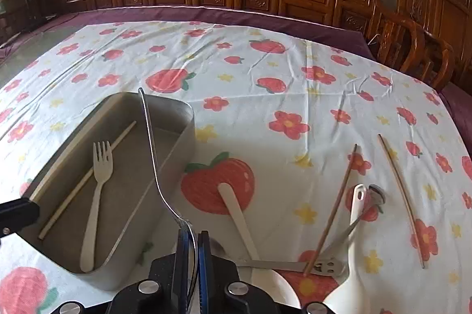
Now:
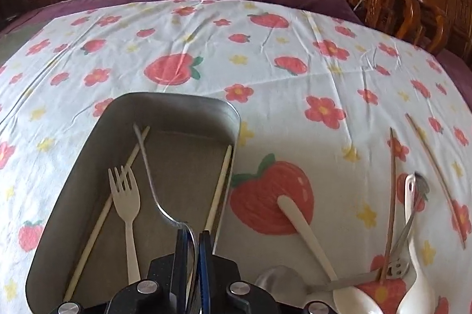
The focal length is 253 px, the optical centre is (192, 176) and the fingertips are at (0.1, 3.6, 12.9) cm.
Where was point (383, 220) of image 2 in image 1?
[322, 220]
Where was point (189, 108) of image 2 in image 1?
[164, 108]
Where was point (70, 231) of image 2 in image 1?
[57, 184]
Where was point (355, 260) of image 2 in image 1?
[282, 249]
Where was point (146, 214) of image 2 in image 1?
[115, 181]
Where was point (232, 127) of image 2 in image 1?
[189, 125]
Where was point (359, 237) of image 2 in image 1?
[292, 230]
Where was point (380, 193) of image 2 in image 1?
[325, 197]
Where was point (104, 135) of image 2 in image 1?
[98, 122]
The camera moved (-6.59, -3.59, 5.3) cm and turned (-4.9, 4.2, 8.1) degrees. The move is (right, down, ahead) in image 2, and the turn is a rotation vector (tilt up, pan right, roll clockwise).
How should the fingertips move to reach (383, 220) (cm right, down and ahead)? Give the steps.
Match in image 1: (322, 220)
Lens distortion: too large to triangulate
Depth by eye ≈ 19.2 cm
Right of the camera ≈ 18.7 cm
Down from the camera ≈ 4.3 cm
Offset = (right, down, depth) − fingertips = (18.7, 4.3, 19.2) − (0.1, 3.6, 12.9) = (18.6, 0.7, 6.3) cm
If I closed now, would that point be between the fingertips? no
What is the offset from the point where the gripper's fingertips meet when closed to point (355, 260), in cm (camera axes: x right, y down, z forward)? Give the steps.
Match in image 1: (282, 249)
Lens distortion: too large to triangulate
Depth by eye ≈ 17.8 cm
Right of the camera ≈ 14.3 cm
Down from the camera ≈ 7.4 cm
Offset = (right, down, depth) − fingertips = (14.3, 7.4, 17.8) − (0.1, 3.6, 12.9) = (14.2, 3.8, 4.9) cm
If I closed now, would that point be between the fingertips? no
